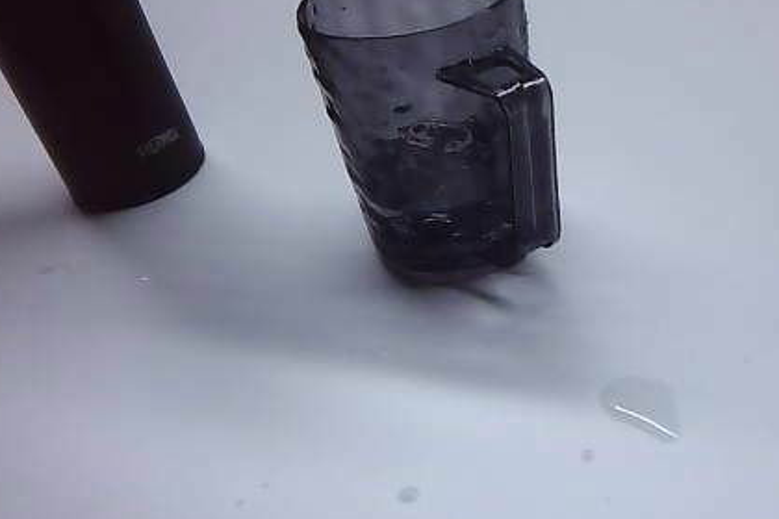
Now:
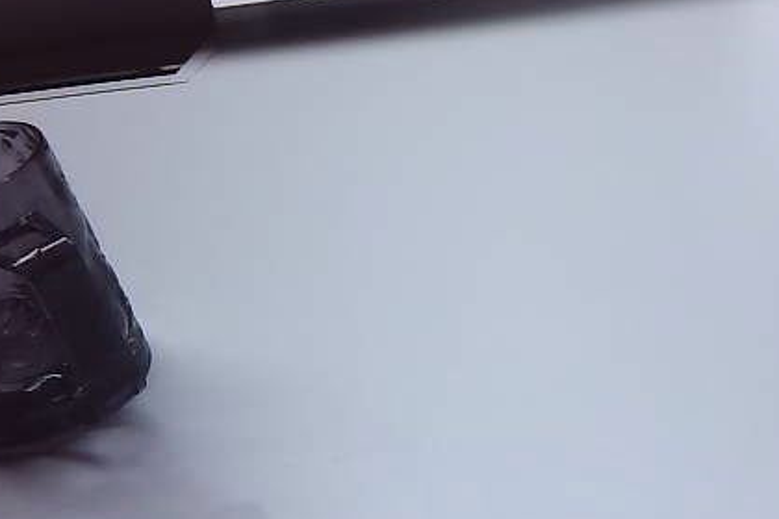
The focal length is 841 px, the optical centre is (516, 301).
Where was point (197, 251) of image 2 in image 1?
[586, 119]
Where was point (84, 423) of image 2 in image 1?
[493, 264]
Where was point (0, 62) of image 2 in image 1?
out of view
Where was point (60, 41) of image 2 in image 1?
out of view
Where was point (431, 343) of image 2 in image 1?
out of view
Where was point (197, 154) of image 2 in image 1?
[582, 22]
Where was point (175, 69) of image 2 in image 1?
out of view
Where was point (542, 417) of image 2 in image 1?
out of view
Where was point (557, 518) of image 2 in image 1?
out of view
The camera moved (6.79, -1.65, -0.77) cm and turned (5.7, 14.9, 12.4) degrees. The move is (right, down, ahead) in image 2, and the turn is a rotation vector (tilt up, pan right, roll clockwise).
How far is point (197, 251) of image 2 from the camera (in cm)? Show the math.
Match in image 1: (586, 119)
Lens distortion: small
Without the rotation = (586, 119) rotated by (-5.7, -14.9, -12.4) degrees = (336, 215)
Shift in x = 336 − 197 = 139 px
Pixels from centre = 336 − 516 = -180 px
Depth = (focal length × move right − pixels from centre × move ahead) ÷ shift = (841 × 6.79 − (-180) × (-0.77)) ÷ 139 = (5710.39 − 138.6) ÷ 139 = 5571.79 ÷ 139 = 40.1 cm
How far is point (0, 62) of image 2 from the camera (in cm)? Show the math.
Match in image 1: out of view, so can't triangulate
Depth by eye ≈ 68.7 cm
